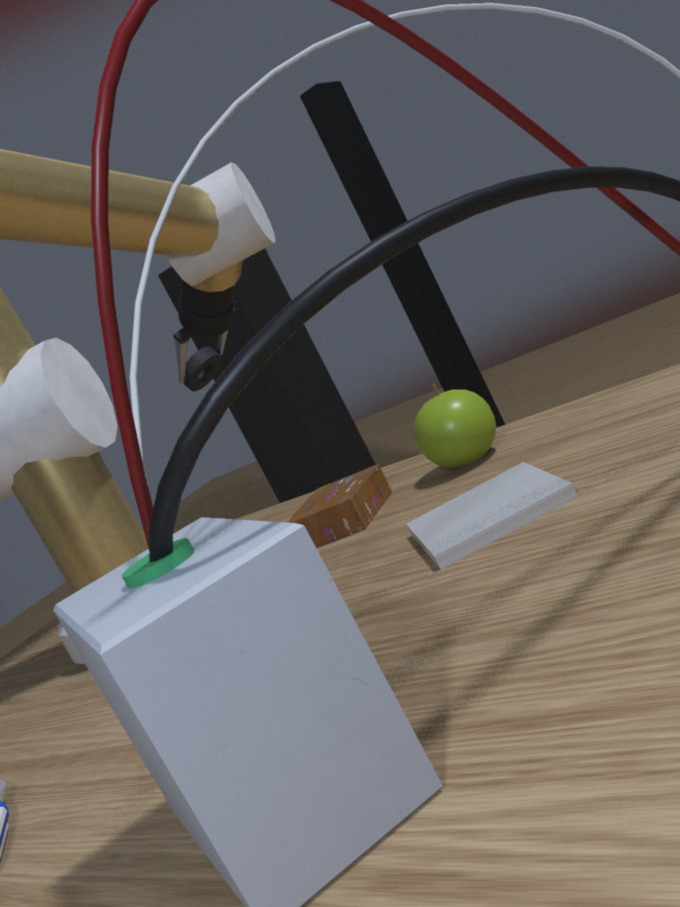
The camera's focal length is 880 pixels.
Between pixel x=290, y=633 and the box at x=343, y=506, the more distant from the lens is the box at x=343, y=506.
The direct distance between the tile at x=489, y=512 and the box at x=343, y=506 works out to 16.8 cm.
From where the picture was taken, the tile at x=489, y=512 is about 55.2 cm away.
How much farther pixel x=39, y=417 is than pixel x=204, y=833 from the camera: 38.9 cm.
As the crow flies, pixel x=290, y=633 to pixel x=557, y=500 is 28.0 cm.
